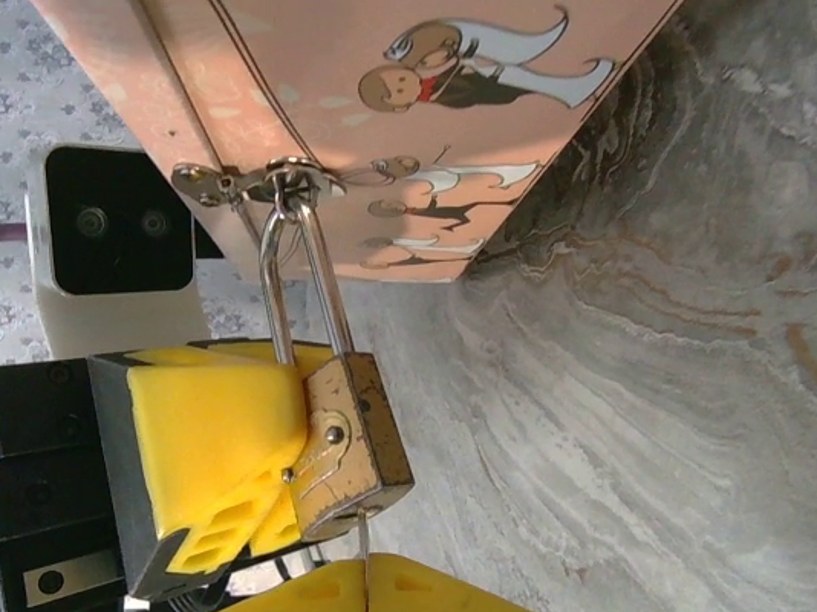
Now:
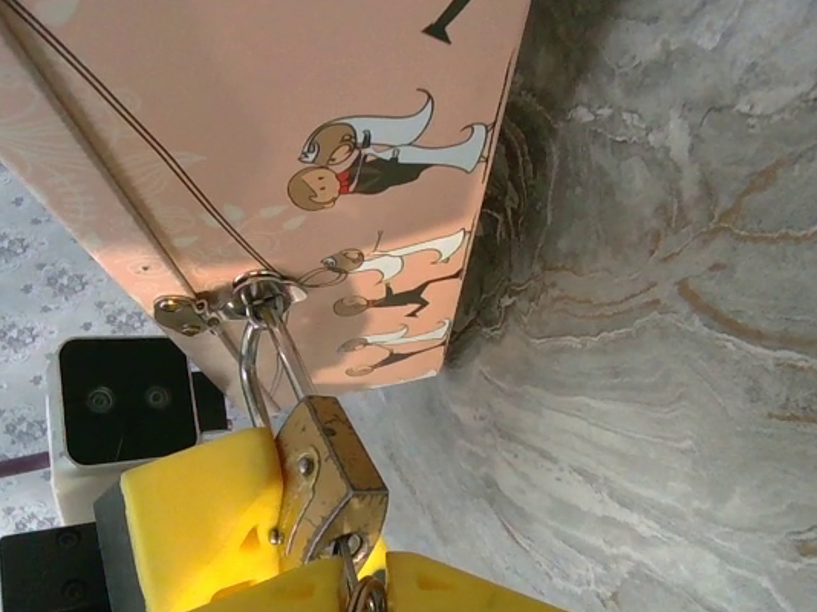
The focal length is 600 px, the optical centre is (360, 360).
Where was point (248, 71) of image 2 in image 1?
out of view
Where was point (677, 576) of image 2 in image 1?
[658, 587]
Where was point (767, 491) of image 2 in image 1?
[799, 566]
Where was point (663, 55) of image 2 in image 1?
out of view
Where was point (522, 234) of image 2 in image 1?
[608, 186]
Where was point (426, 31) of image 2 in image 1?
out of view
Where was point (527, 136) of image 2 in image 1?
[658, 76]
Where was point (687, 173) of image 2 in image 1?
out of view
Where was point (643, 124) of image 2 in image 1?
out of view
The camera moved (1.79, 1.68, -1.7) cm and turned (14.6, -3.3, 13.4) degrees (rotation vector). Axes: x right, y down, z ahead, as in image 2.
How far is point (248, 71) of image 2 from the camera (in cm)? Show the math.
Same point in image 1: out of view, so can't triangulate
Depth ≈ 8.6 cm
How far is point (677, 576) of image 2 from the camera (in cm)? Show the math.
Same point in image 1: (658, 587)
Lens distortion: small
Without the rotation = (658, 587) rotated by (-14.6, 3.3, -13.4) degrees = (817, 698)
Shift in x = 817 - 677 = 140 px
Pixels from centre = 817 - 360 = 457 px
Depth = (focal length × move right - pixels from centre × move ahead) / shift = (600 × 1.79 - 457 × (-1.7)) / 140 = (1074 - (-776.9)) / 140 = 1850.9 / 140 = 13.2 cm
